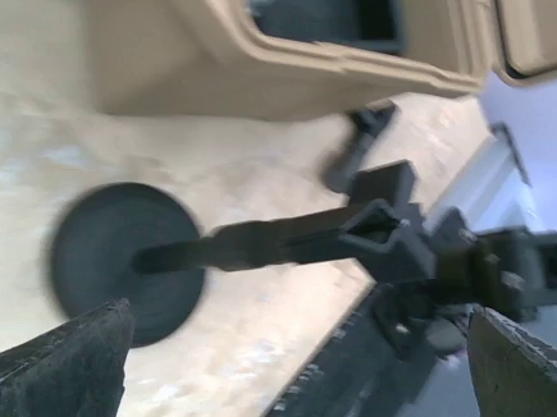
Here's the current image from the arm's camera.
Q: How do the spot at pixel (x=65, y=179) and the spot at pixel (x=411, y=248) compare, which is closer to the camera?
A: spot at pixel (x=411, y=248)
Q: What's the distance to the spot at pixel (x=453, y=264) from the camera position, in centimetres?
A: 54.0
Q: the spot at pixel (x=126, y=50) vs the spot at pixel (x=529, y=385), which is further away
A: spot at pixel (x=126, y=50)
